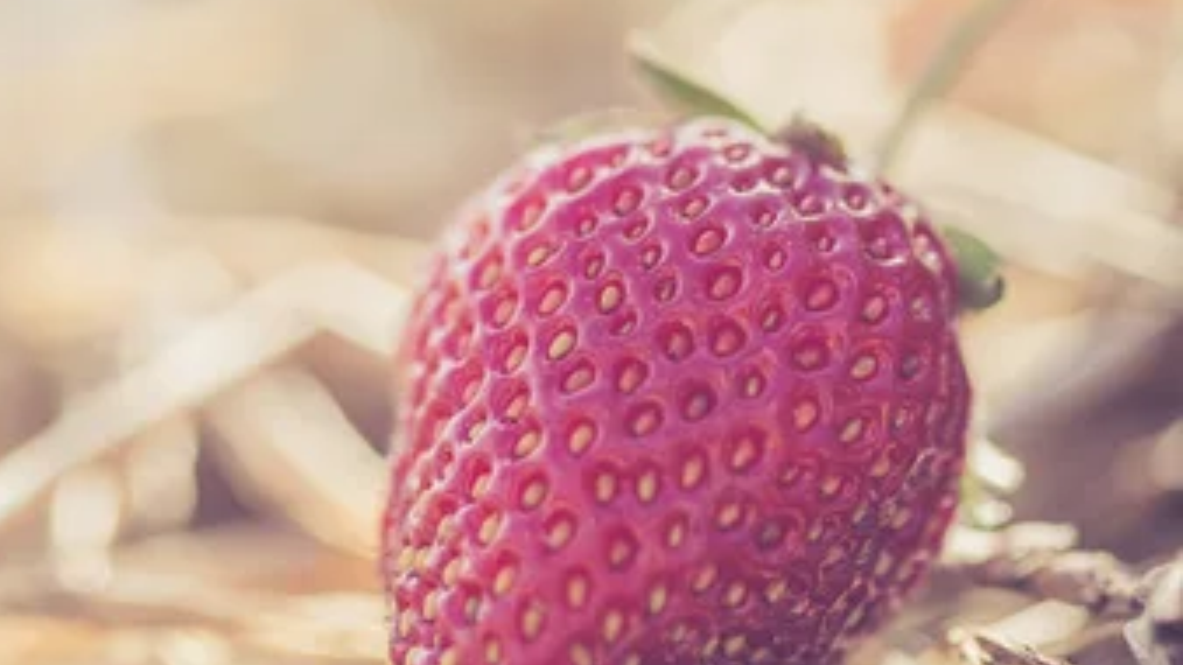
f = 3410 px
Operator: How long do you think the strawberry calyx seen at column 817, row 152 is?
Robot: About 22 mm
